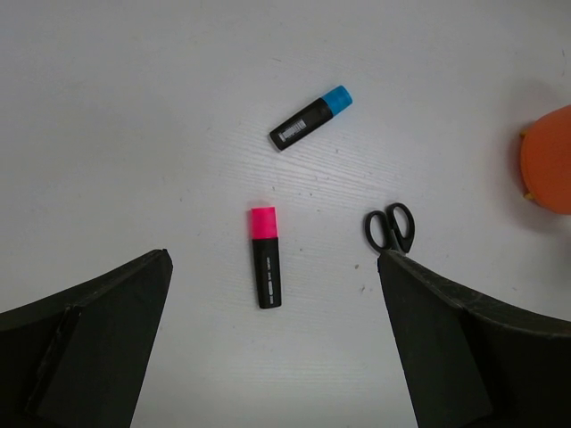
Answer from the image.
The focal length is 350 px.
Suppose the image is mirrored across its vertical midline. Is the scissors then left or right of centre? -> left
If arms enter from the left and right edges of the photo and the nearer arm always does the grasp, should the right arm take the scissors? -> yes
